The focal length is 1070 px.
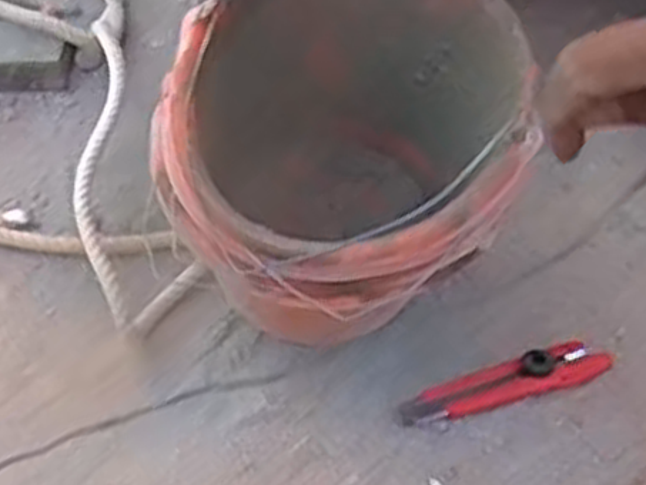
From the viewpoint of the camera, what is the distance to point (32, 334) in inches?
31.41

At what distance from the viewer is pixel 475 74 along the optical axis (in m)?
0.71

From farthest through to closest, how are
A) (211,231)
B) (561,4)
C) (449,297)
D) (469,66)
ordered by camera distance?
(561,4), (449,297), (469,66), (211,231)

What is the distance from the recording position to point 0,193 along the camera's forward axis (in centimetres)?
87.2

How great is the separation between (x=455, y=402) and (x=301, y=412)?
107 millimetres

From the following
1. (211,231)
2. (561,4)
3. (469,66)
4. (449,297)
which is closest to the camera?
(211,231)

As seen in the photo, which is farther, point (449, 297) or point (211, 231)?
point (449, 297)

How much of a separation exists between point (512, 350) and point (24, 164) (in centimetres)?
42.7

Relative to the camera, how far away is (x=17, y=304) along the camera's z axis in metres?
0.81

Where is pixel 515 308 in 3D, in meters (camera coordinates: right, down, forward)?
(0.138, 0.048, 0.786)

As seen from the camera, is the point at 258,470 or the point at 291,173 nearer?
the point at 258,470

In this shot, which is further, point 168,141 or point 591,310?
point 591,310

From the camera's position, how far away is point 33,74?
0.91 meters

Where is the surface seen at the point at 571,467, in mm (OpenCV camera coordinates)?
(165, 150, 729)

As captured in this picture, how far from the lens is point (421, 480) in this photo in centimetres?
72.3

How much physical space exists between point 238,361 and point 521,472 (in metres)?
0.21

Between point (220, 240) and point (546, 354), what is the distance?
0.28 meters

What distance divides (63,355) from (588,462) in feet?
1.25

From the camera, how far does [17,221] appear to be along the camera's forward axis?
0.84m

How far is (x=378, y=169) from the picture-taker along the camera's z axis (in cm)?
81.3

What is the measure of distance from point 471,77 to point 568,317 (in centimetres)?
19.2

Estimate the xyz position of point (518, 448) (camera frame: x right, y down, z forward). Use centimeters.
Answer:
(13.1, 13.9, 73.3)

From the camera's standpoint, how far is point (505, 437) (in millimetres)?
738
